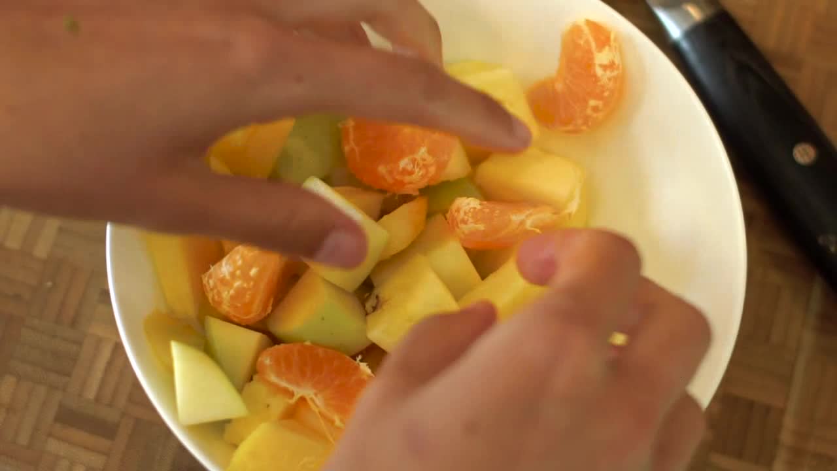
What's the camera's distance to the orange segment at (396, 154)?
about 31.6 cm
Tell me the width of the peeled mandarin segment at (499, 222) in the real world.
about 1.4 cm
Can you estimate how wide the cubed fruit piece at (368, 229) actually is?
about 2.6 cm
how wide the orange segment at (396, 154) is?
about 2.1 cm
